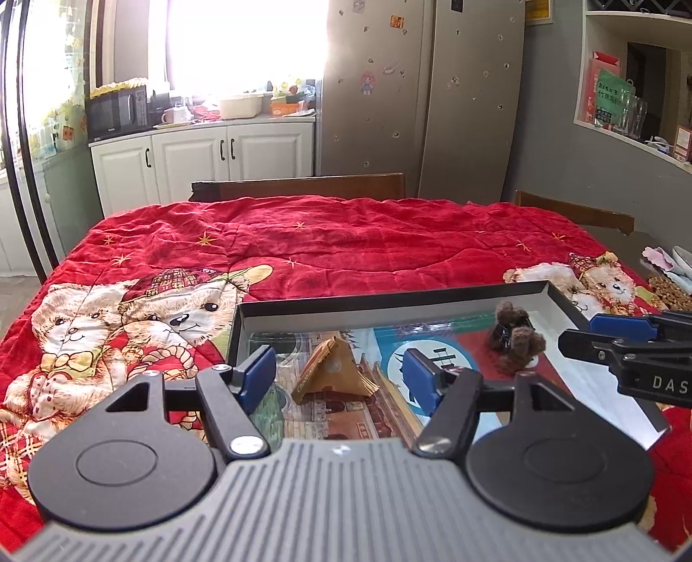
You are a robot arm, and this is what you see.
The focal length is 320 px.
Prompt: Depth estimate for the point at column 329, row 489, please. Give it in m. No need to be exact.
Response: ~0.05 metres.

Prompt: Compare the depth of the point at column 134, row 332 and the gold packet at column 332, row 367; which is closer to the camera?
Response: The gold packet at column 332, row 367.

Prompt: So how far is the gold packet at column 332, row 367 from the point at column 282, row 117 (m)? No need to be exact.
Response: ~1.63 metres.

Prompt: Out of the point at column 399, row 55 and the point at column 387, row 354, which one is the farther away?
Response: The point at column 399, row 55.

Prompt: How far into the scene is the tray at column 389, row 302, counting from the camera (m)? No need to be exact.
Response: ~0.28 metres.

